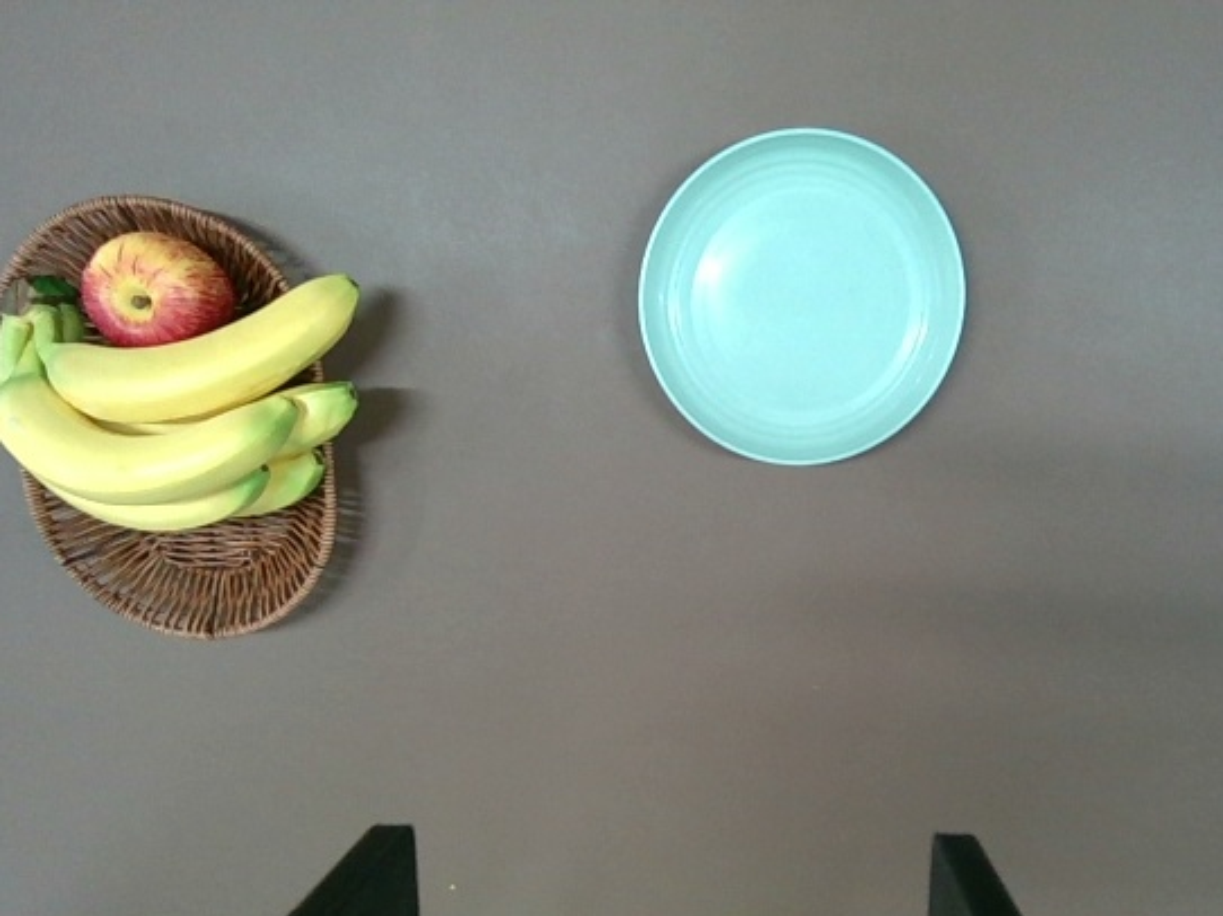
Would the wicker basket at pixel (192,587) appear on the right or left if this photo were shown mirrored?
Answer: right
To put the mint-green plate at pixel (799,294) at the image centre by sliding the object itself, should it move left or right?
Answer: left
